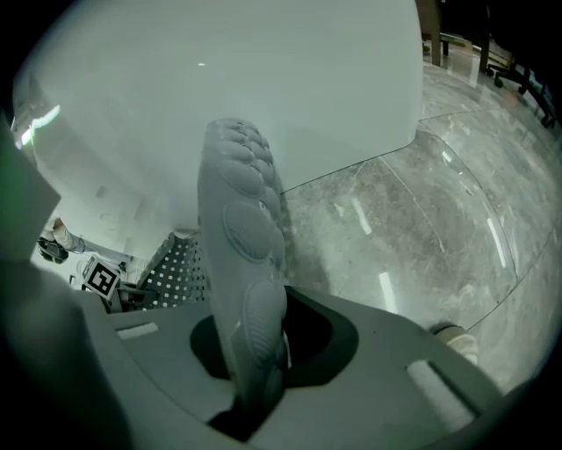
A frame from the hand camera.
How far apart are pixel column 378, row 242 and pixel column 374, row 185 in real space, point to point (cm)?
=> 10.3 cm
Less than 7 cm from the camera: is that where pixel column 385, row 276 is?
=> No
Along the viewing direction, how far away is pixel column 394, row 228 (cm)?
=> 16.6 cm
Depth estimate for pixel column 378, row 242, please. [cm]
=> 17.1 cm
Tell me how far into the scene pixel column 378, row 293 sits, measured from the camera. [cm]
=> 14.5 cm
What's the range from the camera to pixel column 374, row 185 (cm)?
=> 20.4 cm
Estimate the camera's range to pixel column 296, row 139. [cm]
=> 21.4 cm
